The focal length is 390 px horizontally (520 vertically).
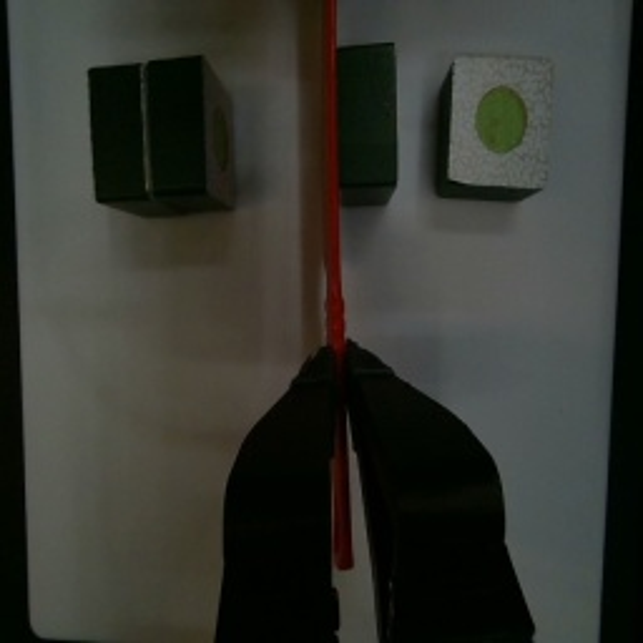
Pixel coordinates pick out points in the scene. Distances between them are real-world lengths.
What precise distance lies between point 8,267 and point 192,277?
0.088m

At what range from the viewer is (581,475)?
0.173 metres

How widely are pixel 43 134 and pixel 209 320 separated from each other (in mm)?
99

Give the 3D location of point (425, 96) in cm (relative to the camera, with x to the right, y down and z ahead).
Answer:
(4.4, -7.2, 16.7)

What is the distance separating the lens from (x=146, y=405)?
0.603 feet

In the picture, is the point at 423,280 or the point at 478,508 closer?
the point at 478,508

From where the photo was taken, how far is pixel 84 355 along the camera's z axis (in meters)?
0.184

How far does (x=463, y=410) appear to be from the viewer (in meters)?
0.175

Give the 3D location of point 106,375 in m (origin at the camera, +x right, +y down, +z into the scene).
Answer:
(-0.102, 0.019, 0.184)

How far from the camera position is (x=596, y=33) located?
0.531 feet

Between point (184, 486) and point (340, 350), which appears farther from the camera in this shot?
point (184, 486)

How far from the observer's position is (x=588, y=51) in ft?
0.532

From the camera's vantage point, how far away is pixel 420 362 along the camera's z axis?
17.4 cm

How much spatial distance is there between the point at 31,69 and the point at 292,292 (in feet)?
0.463

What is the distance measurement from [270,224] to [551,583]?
0.579ft

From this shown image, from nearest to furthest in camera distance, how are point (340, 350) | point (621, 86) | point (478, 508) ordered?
point (478, 508) → point (340, 350) → point (621, 86)

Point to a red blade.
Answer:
[330,177]

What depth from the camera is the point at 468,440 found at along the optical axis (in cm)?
7.9
